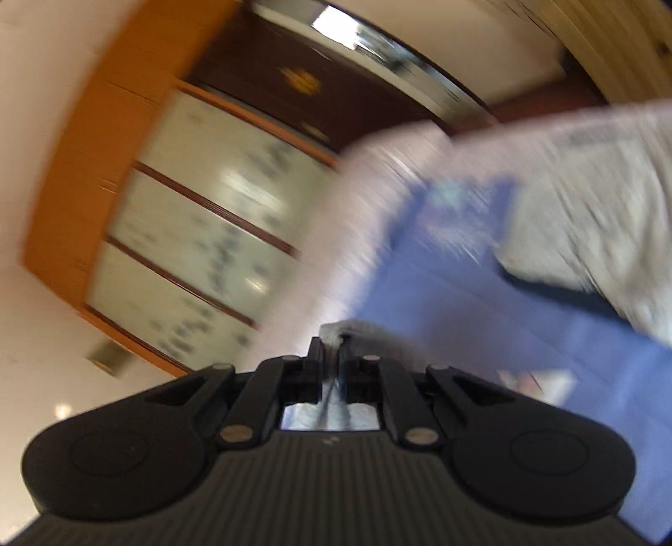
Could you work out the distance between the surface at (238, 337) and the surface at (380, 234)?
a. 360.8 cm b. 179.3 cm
b
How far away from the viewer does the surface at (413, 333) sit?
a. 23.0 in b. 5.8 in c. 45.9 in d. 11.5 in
a
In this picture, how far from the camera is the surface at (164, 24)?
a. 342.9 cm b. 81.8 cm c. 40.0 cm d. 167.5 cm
d
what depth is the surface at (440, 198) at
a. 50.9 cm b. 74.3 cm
b
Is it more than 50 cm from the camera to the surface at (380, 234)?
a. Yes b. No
a
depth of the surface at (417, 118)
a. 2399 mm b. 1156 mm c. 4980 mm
a
